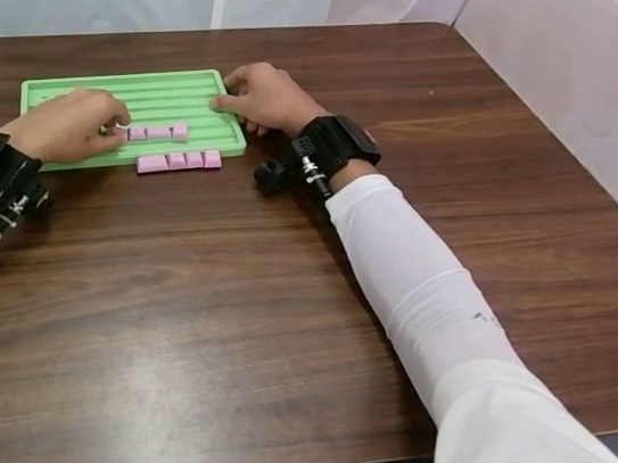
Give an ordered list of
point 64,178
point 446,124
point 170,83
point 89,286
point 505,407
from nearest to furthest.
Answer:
point 505,407 < point 89,286 < point 64,178 < point 170,83 < point 446,124

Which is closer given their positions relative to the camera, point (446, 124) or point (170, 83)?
point (170, 83)

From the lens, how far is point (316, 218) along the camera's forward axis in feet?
1.74

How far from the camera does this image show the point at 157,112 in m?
0.55

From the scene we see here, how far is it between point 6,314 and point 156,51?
0.43m

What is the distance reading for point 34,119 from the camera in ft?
1.29

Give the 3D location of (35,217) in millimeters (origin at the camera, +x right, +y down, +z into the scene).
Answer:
(-252, -12, 452)

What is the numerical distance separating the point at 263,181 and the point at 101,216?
0.540ft

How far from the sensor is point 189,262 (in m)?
0.46

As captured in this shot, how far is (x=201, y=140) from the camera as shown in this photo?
54.3 centimetres

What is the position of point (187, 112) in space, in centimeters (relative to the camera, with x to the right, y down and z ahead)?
(-12.9, -14.5, 55.9)

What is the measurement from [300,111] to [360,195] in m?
0.11

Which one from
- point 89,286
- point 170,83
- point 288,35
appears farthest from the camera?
point 288,35

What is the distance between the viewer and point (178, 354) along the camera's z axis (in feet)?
1.35

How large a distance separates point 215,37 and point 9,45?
0.924 feet

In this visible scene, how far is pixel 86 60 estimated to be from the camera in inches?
23.98

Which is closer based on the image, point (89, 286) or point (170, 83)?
point (89, 286)

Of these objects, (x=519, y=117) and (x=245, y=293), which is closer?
(x=245, y=293)

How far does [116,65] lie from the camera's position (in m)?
0.61

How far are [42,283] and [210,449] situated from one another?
0.20m

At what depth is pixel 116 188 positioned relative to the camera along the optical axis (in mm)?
492

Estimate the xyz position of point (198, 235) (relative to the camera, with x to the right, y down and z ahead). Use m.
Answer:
(-0.100, 0.006, 0.485)

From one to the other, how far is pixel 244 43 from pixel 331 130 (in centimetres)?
30.5
